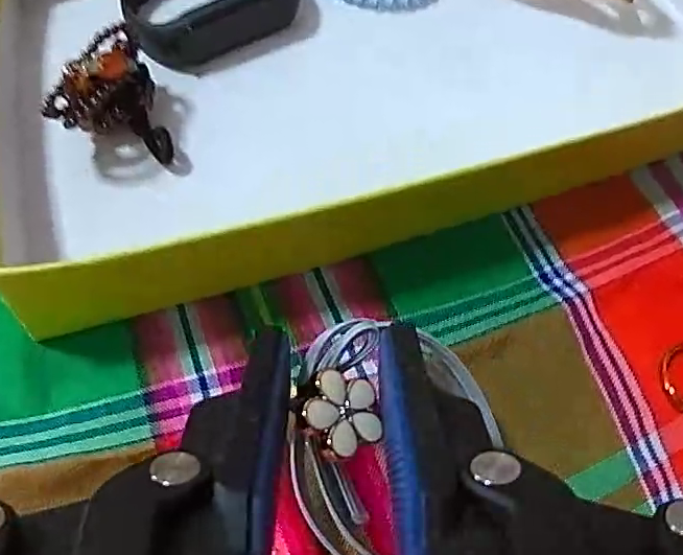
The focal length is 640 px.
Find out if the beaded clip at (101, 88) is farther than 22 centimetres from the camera no
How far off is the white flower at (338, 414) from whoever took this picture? 11.6 centimetres
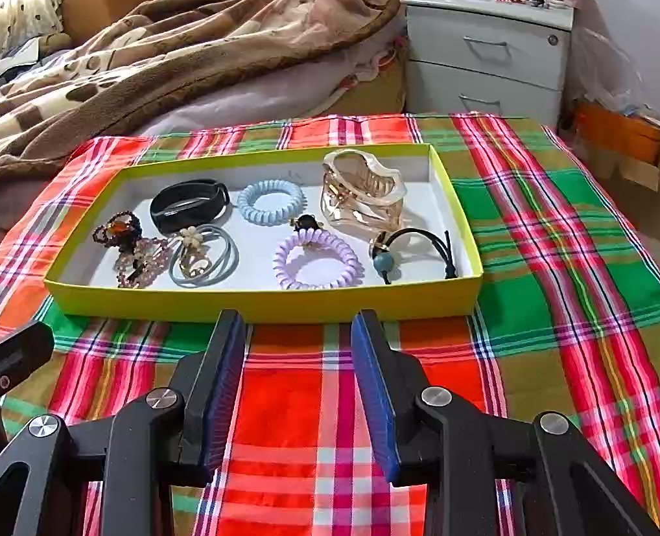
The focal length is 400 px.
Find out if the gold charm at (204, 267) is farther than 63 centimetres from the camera no
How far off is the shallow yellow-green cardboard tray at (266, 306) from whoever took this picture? 21.8 centimetres
